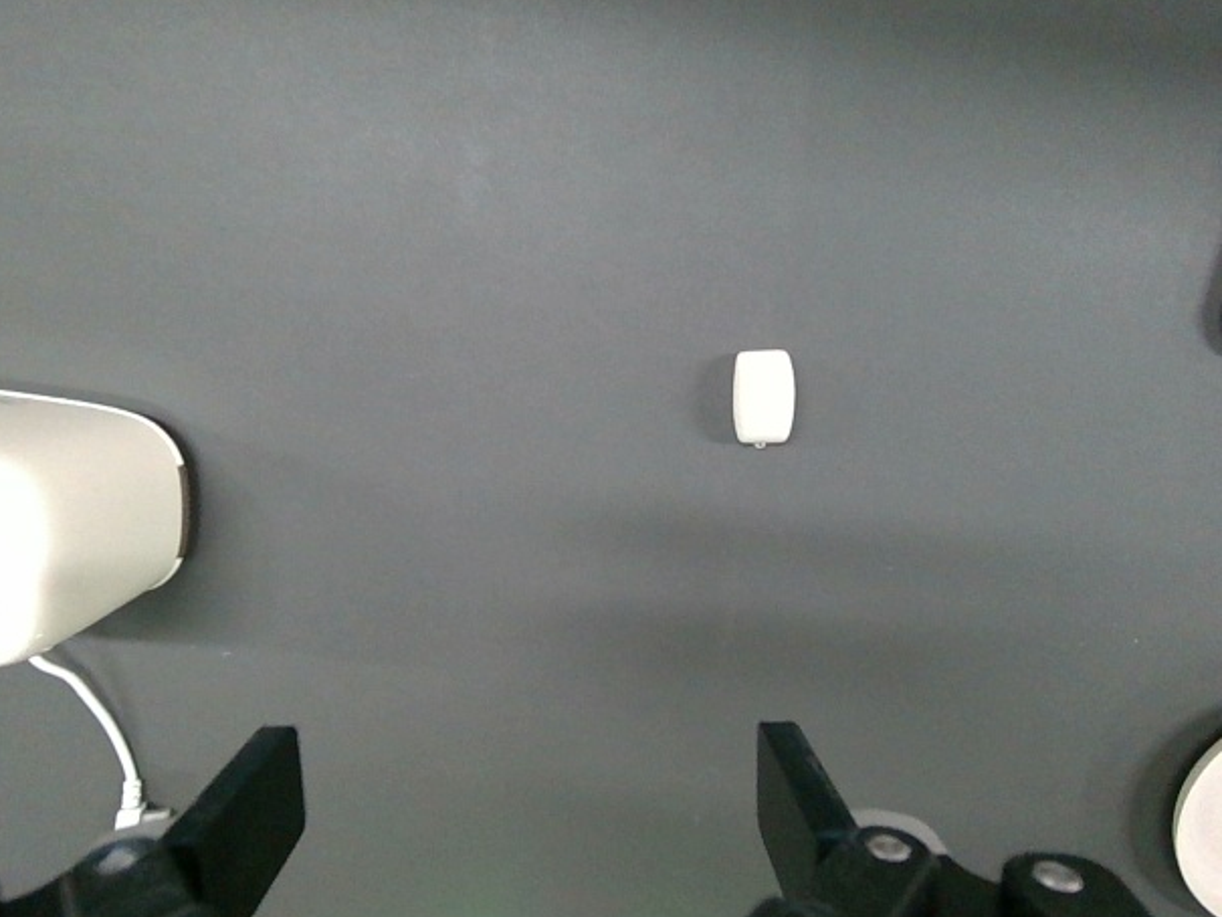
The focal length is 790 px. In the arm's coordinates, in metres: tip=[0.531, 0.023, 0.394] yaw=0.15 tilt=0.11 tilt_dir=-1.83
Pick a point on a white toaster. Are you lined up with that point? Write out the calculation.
White toaster: pixel (41, 512)
Spot straight below the gripper: (592, 461)
Offset right in the image ~ -0.290 m
Offset up in the image ~ 0.002 m
Image right, in the arm's axes = (cos(yaw), sin(yaw)) = (cos(0.15), sin(0.15)) = (0.989, 0.149)
Image up, in the arm's axes = (-sin(yaw), cos(yaw)) = (-0.149, 0.989)
Move = offset right * image right + offset up * image up = -0.290 * (0.989, 0.149) + 0.002 * (-0.149, 0.989) = (-0.287, -0.041) m
New position = tip + move = (0.531, 0.023) + (-0.287, -0.041) = (0.244, -0.018) m
Distance to move = sqrt((-0.287)**2 + (-0.041)**2) = 0.290 m
Lined up (within 0.02 m)? 0.290 >= 0.02, so no
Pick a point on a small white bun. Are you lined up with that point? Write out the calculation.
Small white bun: pixel (762, 396)
Spot straight below the gripper: (592, 461)
Offset right in the image ~ 0.114 m
Offset up in the image ~ 0.045 m
Image right, in the arm's axes = (cos(yaw), sin(yaw)) = (cos(0.15), sin(0.15)) = (0.989, 0.149)
Image up, in the arm's axes = (-sin(yaw), cos(yaw)) = (-0.149, 0.989)
Move = offset right * image right + offset up * image up = 0.114 * (0.989, 0.149) + 0.045 * (-0.149, 0.989) = (0.106, 0.061) m
New position = tip + move = (0.531, 0.023) + (0.106, 0.061) = (0.637, 0.084) m
Distance to move = sqrt(0.106**2 + 0.061**2) = 0.122 m
Lined up (within 0.02 m)? 0.122 >= 0.02, so no
